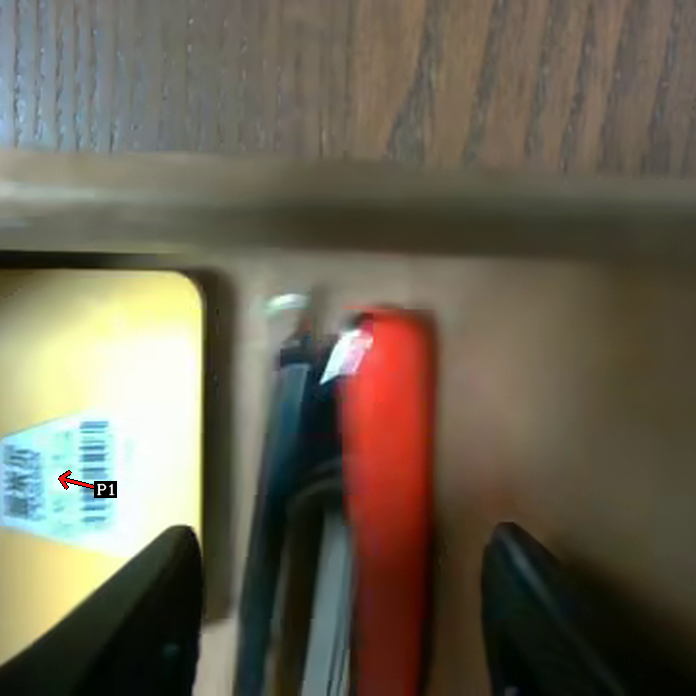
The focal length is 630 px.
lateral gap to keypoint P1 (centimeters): left: 5
